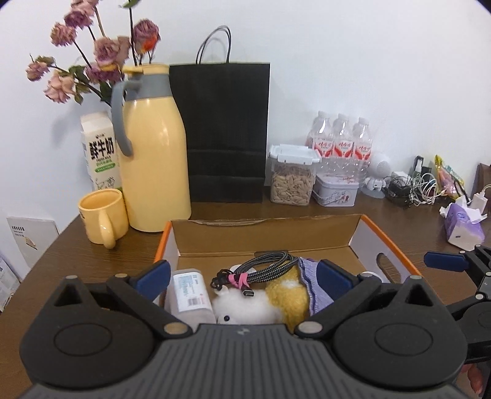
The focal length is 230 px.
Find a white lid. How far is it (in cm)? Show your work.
Position in the image: (285, 153)
Edge pixels: (269, 152), (320, 156)
Apparent size = √((320 − 269)² + (156 − 152)²) = 51 px
True size ≈ 11.8 cm
Distance from the camera = focal length × true size / apparent size = 230 × 11.8 / 51 = 53.2 cm
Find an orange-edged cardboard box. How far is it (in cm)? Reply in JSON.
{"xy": [352, 241], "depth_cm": 38.9}
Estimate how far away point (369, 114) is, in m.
0.57
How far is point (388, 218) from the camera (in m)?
0.50
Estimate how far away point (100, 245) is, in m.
0.37
